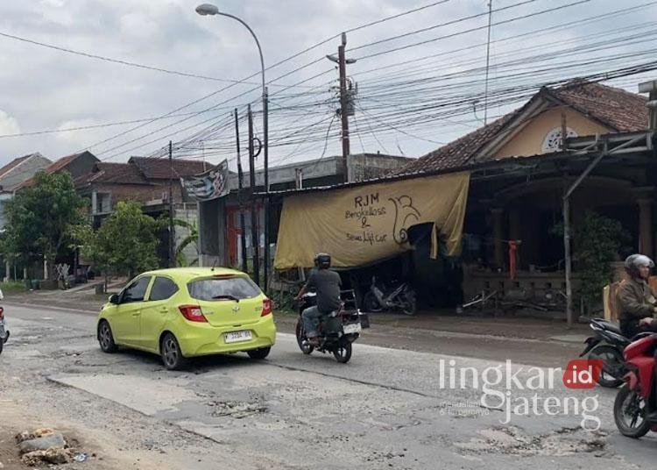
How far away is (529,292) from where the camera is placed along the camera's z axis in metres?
17.2

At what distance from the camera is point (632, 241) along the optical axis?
663 inches

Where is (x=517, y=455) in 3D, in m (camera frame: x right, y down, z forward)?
(1.59, 1.85, 6.18)

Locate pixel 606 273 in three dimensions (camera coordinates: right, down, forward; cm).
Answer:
(569, 78, 1506)

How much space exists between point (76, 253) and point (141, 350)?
3144 centimetres

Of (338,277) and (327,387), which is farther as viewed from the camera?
(338,277)

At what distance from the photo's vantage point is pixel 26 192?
36.9 m

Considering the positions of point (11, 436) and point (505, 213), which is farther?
point (505, 213)

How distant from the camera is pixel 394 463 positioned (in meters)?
6.07

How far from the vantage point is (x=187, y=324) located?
10750 millimetres

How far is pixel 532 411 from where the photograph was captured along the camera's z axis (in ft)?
25.2

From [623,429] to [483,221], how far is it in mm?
14214

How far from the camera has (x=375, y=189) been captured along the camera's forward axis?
18.6 m

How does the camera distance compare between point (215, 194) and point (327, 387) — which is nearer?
point (327, 387)

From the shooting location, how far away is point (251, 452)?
655 centimetres

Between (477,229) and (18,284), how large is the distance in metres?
31.3

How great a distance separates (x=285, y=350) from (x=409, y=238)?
6317 millimetres

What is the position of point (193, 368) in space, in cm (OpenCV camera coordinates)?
(-203, 201, 1105)

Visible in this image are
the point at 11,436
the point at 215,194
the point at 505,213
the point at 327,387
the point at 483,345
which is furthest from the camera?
the point at 215,194

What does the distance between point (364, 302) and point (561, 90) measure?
8.12m

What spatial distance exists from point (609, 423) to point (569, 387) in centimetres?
179

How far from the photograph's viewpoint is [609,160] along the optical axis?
1502 cm

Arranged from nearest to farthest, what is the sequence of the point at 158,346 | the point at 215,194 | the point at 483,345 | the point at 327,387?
1. the point at 327,387
2. the point at 158,346
3. the point at 483,345
4. the point at 215,194
